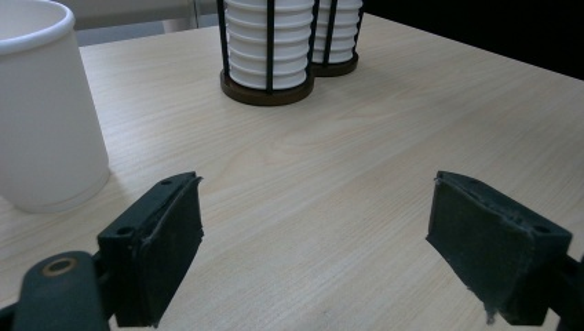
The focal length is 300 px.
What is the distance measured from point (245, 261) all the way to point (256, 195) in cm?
5.2

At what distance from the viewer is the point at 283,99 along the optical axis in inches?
11.82

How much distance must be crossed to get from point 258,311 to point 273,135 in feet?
0.494

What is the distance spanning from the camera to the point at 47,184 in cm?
17.0

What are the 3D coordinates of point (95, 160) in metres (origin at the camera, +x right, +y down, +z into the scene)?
(-0.127, -0.004, 0.192)

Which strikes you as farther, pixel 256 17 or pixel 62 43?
pixel 256 17

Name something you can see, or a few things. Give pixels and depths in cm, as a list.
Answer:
- single cup (42, 117): 14.9 cm

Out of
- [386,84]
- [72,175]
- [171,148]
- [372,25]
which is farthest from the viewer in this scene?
[372,25]

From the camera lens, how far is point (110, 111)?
0.276 m

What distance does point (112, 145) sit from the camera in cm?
24.0

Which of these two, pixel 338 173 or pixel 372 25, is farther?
pixel 372 25

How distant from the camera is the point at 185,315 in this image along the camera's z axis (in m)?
0.147

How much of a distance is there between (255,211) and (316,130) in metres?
0.109

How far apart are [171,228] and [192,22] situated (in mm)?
1912

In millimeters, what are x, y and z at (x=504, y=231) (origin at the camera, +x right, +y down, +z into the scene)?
(49, 15, 69)

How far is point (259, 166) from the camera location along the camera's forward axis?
0.763 feet

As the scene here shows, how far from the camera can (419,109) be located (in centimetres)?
31.3

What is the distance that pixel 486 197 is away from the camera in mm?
78
